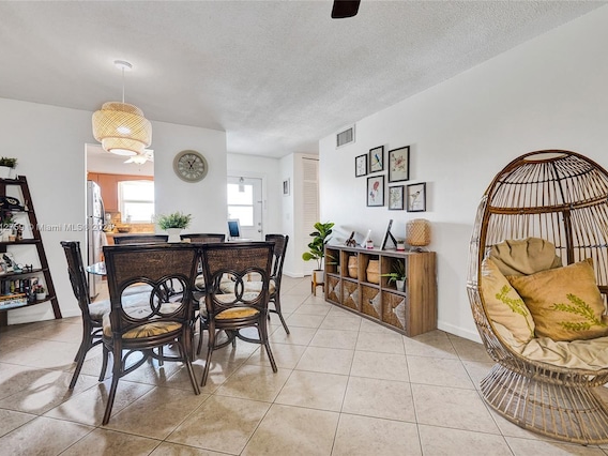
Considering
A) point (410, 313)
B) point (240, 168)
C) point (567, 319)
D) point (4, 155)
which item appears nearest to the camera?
point (567, 319)

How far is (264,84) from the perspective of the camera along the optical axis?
2.87 meters

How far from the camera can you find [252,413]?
168 cm

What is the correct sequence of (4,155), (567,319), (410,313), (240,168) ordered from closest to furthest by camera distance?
(567,319)
(410,313)
(4,155)
(240,168)

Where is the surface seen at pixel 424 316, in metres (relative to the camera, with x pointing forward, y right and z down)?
(2.78, 1.18, 0.86)

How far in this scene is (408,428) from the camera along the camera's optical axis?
1506mm

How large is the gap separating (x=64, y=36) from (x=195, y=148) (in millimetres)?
2107

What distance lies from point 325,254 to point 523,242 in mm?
2308

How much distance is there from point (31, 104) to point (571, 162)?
5.21 meters

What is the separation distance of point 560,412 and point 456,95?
8.28 feet

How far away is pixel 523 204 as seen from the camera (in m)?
2.17

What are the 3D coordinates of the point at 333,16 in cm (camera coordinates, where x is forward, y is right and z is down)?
(131, 14, -96)

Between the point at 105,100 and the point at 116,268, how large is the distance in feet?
8.59

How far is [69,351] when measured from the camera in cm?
258

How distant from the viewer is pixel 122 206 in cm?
673

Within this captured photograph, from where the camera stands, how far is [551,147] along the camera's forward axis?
204 centimetres

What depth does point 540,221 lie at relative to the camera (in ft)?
6.86

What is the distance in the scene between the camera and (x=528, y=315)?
1.66 m

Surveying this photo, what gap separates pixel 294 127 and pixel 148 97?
182cm

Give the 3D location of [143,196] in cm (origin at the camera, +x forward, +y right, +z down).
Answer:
(694, -369, -73)

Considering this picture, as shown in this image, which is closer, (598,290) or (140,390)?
(598,290)

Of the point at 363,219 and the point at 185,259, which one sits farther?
the point at 363,219

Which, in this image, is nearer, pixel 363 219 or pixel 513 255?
pixel 513 255
